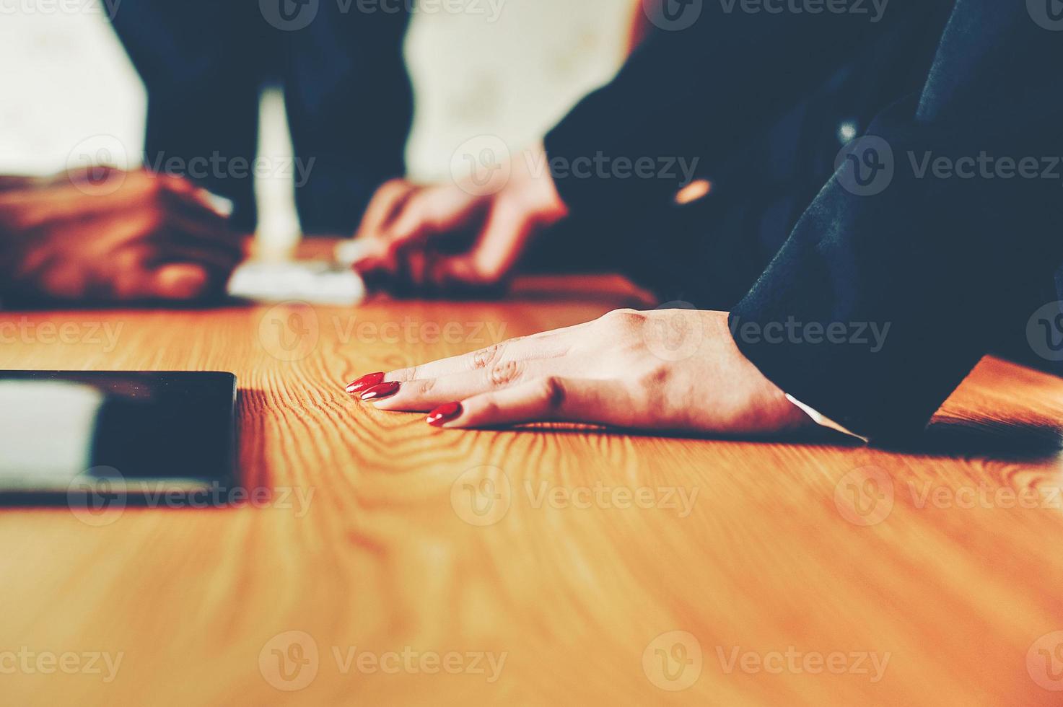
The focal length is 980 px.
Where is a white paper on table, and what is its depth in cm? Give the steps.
Position in the image: (298, 283)
Edge pixels: (229, 280), (364, 286)
Apparent span = sqrt((364 - 229)**2 + (286 - 280)**2) = 135 px
True span ~ 9.0 cm
Distance from the camera = focal length * true span / apparent span = 980 * 9.0 / 135 = 65.3 cm
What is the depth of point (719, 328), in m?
0.384
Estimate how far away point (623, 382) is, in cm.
36.6
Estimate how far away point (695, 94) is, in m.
0.555
